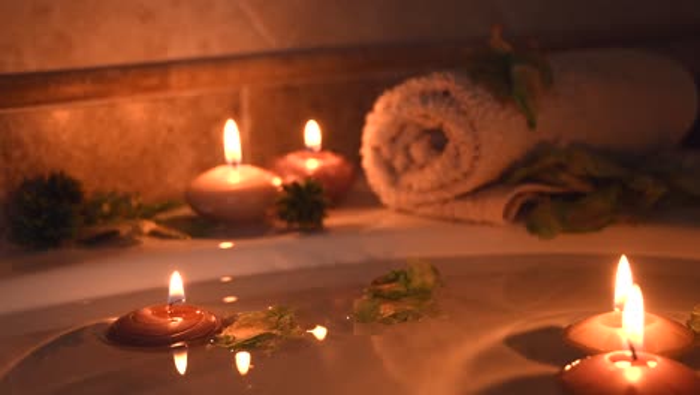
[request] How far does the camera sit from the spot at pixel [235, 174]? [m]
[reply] 0.783m
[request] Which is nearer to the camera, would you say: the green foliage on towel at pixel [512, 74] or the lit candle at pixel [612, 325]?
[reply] The lit candle
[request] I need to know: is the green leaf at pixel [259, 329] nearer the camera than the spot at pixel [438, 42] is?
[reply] Yes
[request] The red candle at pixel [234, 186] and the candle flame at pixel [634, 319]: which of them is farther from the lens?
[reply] The red candle
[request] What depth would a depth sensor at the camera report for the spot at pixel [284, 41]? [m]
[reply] 0.867m
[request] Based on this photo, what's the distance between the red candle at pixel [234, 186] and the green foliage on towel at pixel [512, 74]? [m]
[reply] 0.154m
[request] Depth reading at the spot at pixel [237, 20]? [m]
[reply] 0.843m
